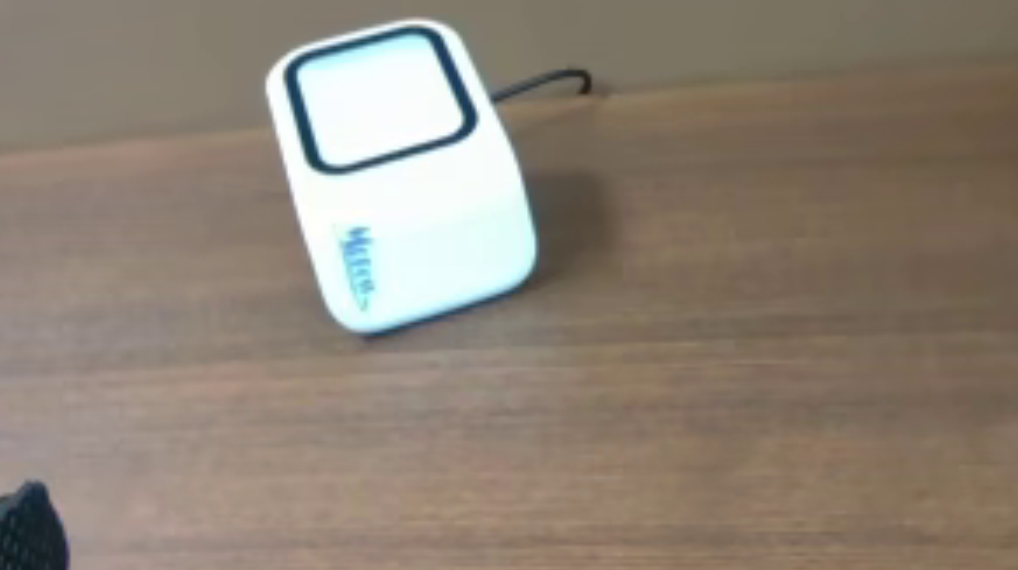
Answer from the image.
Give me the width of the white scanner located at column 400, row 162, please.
roughly 3.5 in
